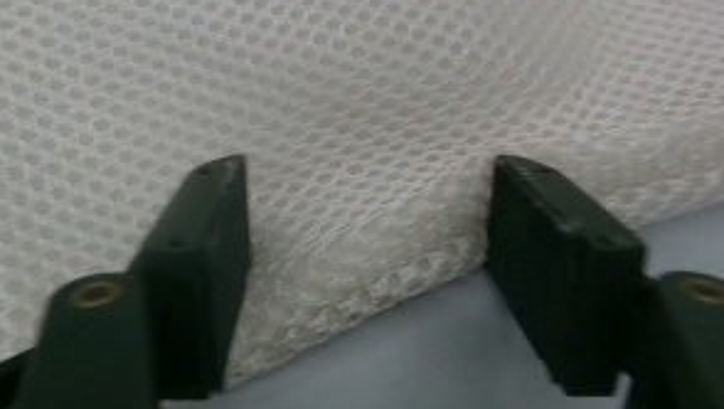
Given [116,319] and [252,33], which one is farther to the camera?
[252,33]

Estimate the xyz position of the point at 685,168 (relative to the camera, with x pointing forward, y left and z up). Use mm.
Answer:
(117, -69, 8)

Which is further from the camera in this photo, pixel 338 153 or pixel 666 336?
pixel 338 153

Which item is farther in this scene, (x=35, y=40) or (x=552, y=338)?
(x=35, y=40)

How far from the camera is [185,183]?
88 millimetres

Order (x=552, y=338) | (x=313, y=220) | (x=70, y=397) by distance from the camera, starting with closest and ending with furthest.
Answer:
(x=70, y=397) < (x=552, y=338) < (x=313, y=220)

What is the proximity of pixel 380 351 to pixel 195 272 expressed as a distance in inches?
2.17

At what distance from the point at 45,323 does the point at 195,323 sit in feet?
0.06

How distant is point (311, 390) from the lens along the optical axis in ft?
0.37

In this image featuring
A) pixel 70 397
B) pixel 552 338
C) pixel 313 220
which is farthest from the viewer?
pixel 313 220

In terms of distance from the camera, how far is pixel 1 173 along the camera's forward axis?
0.353ft

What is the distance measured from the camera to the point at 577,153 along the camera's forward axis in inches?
4.40

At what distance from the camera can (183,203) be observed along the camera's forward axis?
8.1 centimetres

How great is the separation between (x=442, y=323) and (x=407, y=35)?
6.5cm

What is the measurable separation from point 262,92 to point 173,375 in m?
0.07

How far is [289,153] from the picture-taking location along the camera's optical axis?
0.12 meters

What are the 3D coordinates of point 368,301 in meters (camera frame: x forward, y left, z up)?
(0.108, -0.001, -0.019)

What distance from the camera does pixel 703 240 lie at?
0.13 metres

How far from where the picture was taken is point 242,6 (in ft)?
0.41

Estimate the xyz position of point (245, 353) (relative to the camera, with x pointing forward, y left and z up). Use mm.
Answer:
(102, 22, -28)

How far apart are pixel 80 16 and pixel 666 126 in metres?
0.14

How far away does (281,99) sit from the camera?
0.12 meters
